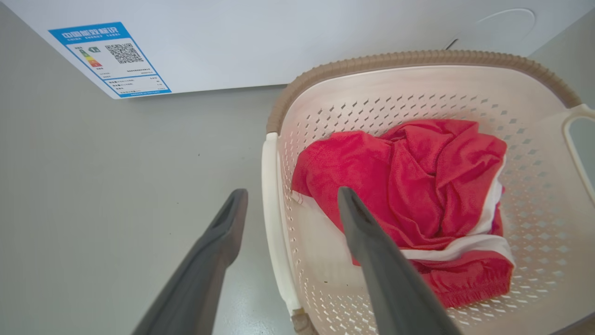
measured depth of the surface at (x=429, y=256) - 226mm
